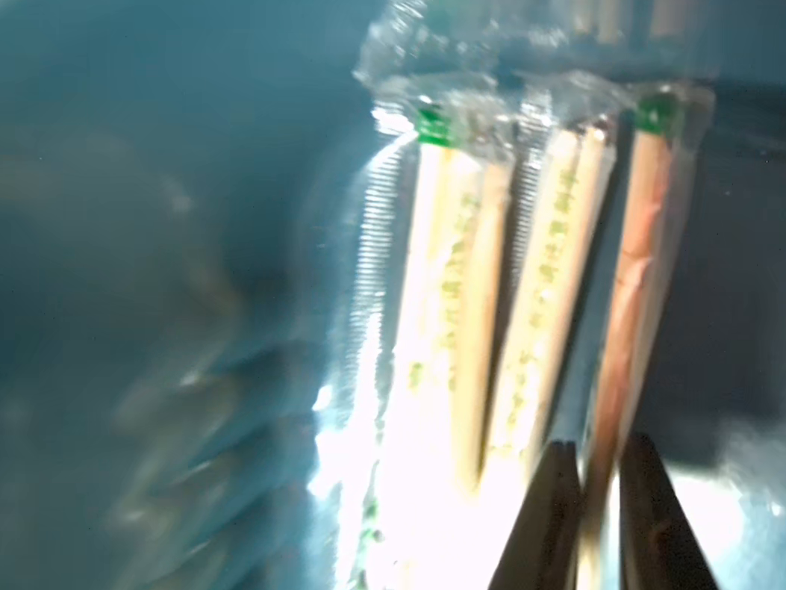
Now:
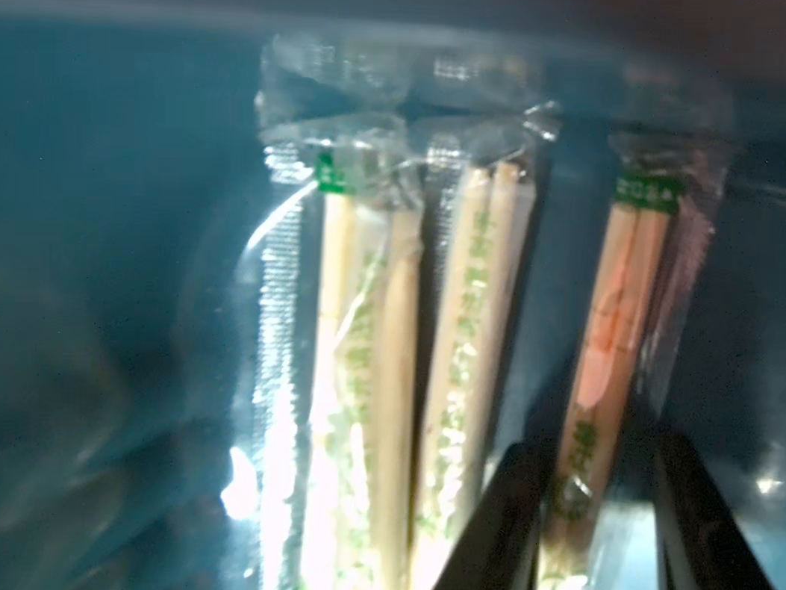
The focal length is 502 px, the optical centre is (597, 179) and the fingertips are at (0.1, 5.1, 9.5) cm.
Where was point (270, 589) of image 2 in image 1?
[351, 502]
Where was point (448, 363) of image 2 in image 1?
[529, 306]
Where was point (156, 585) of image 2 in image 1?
[258, 485]
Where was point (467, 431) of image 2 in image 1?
[541, 372]
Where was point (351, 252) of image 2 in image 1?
[449, 195]
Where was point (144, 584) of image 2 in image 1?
[247, 482]
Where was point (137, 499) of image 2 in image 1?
[245, 406]
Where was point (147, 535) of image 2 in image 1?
[251, 440]
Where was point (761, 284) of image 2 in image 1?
out of view
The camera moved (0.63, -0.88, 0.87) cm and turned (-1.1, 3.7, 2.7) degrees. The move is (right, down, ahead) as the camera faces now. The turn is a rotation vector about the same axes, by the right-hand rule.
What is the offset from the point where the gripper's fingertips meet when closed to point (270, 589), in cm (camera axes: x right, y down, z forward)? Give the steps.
Match in image 1: (351, 502)
Lens distortion: small
Without the rotation = (351, 502) rotated by (1.1, -3.7, -2.7) degrees = (329, 511)
Parallax in y = 511 - 589 = -78 px
Pixels from centre = 511 - 179 = 332 px
Depth = (focal length * move down - pixels from centre * move ahead) / parallax = (502 * (-0.88) - 332 * 0.87) / (-78) = (-441.76 - 288.84) / (-78) = -730.6 / (-78) = 9.4 cm
Right of the camera: about -6.1 cm
Down from the camera: about 7.2 cm
From the fingertips = (right, down, depth) - fingertips = (-6.1, 7.2, 9.4) - (0.1, 5.1, 9.5) = (-6.2, 2.1, -0.1) cm
Is that point where the fingertips would close? no
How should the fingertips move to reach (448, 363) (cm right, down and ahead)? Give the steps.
Match in image 1: (529, 306)
Lens distortion: small
Without the rotation = (529, 306) rotated by (1.1, -3.7, -2.7) degrees = (502, 301)
Parallax in y = 301 - 363 = -62 px
Pixels from centre = 301 - 179 = 122 px
Depth = (focal length * move down - pixels from centre * move ahead) / parallax = (502 * (-0.88) - 122 * 0.87) / (-62) = (-441.76 - 106.14) / (-62) = -547.9 / (-62) = 8.8 cm
Right of the camera: about -2.6 cm
Down from the camera: about 3.0 cm
From the fingertips = (right, down, depth) - fingertips = (-2.6, 3.0, 8.8) - (0.1, 5.1, 9.5) = (-2.7, -2.1, -0.7) cm
Is that point where the fingertips would close? no
